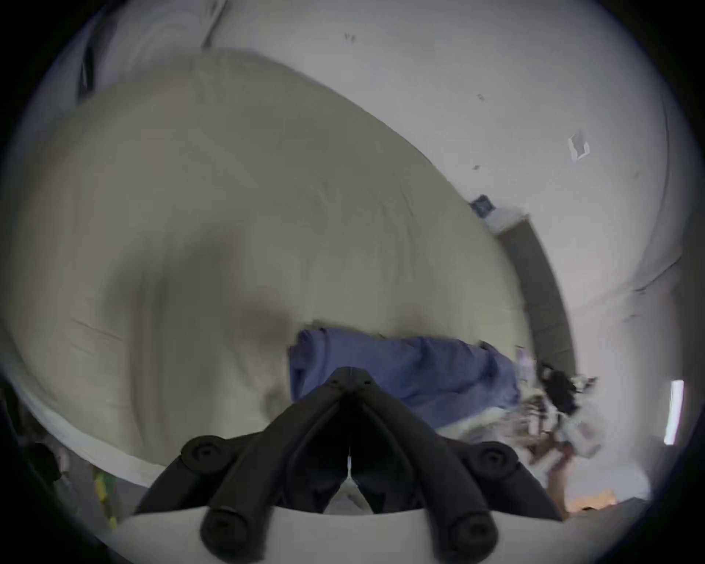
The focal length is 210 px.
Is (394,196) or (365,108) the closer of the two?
(394,196)

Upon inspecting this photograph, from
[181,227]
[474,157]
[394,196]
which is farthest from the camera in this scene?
[474,157]

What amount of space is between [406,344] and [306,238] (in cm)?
17.5

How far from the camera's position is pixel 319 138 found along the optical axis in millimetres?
337

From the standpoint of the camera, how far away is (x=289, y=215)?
0.224m

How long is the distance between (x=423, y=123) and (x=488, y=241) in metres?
0.747

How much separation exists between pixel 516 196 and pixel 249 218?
160.8 cm

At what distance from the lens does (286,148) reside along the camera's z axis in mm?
267

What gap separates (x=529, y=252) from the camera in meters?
1.072

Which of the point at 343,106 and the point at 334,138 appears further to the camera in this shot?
the point at 343,106

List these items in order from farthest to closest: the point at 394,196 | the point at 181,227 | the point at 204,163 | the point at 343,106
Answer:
the point at 343,106
the point at 394,196
the point at 204,163
the point at 181,227

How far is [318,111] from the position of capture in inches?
15.75

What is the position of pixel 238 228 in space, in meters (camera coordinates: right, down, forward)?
(-0.111, -0.053, 0.179)

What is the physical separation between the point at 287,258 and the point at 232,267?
0.188ft

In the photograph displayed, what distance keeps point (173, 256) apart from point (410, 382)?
28.9cm

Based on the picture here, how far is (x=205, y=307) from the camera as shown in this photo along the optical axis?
138 millimetres

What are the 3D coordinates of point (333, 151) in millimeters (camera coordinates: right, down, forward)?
(-36, -249, 346)

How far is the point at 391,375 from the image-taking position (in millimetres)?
219

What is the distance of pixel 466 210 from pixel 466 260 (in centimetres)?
58.5

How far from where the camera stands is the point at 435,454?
4.5 cm

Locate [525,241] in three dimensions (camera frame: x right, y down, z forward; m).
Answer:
(1.208, -0.291, 1.118)

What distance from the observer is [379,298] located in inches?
10.58

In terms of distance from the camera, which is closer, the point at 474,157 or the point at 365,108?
the point at 365,108
